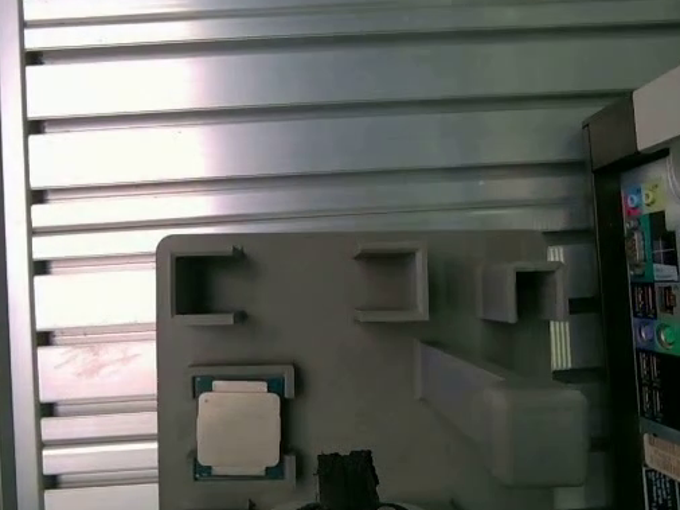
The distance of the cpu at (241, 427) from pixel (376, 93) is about 20 centimeters.
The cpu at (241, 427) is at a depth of 27 centimeters.
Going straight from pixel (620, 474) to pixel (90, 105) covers 36 centimeters.
